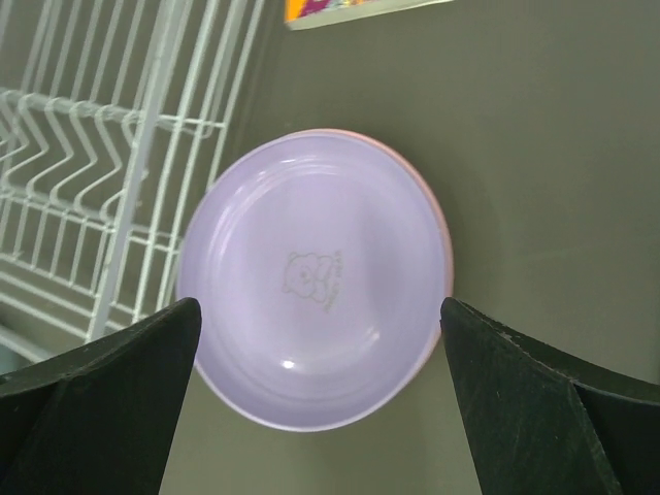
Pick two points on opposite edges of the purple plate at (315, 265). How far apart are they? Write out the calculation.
Actual span ≈ 19.4 cm
Edges: (279, 139), (354, 421)
Span in the image = √((354 - 279)² + (421 - 139)²) = 292 px
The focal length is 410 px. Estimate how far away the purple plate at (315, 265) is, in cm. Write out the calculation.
Distance = focal length × actual span / span in the image = 410 × 19.4 / 292 = 27.2 cm
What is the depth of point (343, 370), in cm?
27.4
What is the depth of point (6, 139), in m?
0.462
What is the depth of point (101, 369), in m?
0.083
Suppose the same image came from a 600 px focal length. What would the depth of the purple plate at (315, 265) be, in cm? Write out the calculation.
Distance = focal length × actual span / span in the image = 600 × 19.4 / 292 = 39.9 cm
